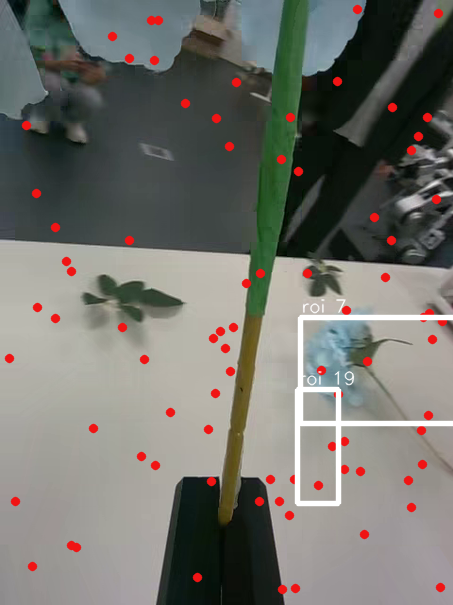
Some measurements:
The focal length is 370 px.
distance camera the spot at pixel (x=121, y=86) 307.1 centimetres or so.
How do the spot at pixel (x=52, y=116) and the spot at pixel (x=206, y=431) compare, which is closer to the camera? The spot at pixel (x=206, y=431) is closest.
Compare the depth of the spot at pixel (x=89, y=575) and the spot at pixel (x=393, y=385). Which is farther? The farther one is the spot at pixel (x=393, y=385).
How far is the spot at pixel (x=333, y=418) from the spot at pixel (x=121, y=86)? approx 337.6 centimetres
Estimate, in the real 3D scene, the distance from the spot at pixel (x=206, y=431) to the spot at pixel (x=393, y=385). They're about 39.0 centimetres apart.
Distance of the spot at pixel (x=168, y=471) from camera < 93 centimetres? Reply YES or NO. YES.
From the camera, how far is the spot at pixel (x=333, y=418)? 53.1 centimetres.
